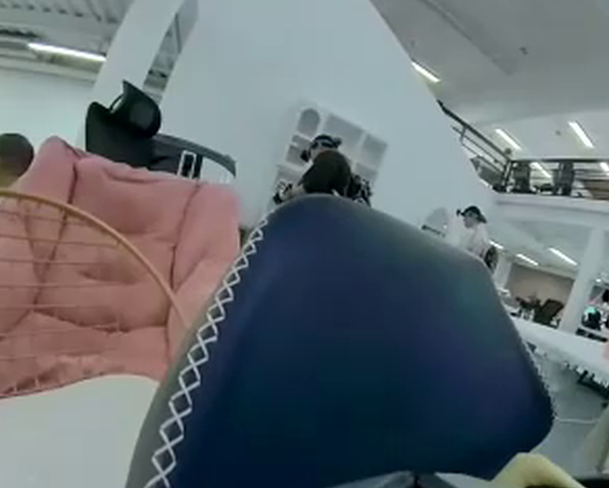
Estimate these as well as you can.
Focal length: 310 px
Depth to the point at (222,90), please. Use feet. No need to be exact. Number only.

9

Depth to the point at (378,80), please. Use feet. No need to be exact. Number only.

11

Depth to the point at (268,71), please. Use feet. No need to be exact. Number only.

10

